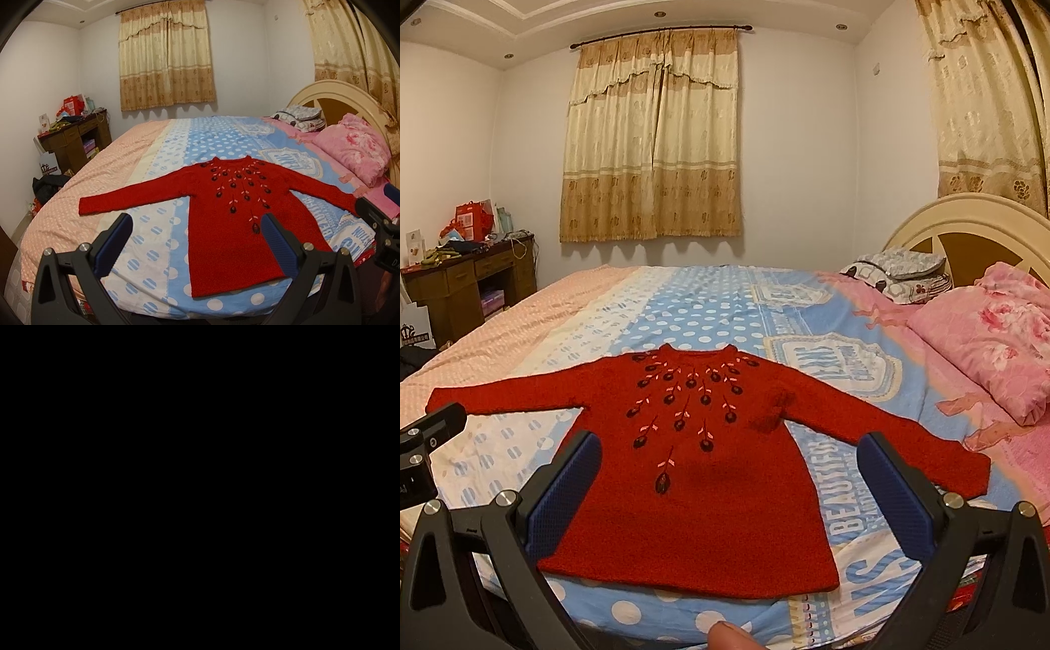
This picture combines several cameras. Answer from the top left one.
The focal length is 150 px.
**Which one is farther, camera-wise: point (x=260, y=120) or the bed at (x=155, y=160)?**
point (x=260, y=120)

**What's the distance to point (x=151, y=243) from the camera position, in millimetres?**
322 mm

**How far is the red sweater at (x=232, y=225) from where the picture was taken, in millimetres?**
349 mm

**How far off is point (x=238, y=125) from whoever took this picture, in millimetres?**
1196 mm

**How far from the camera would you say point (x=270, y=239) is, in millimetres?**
90 mm

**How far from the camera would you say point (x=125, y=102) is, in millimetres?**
2066 mm

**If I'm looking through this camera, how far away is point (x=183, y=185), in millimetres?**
507 mm

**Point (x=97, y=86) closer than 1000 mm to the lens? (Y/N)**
N

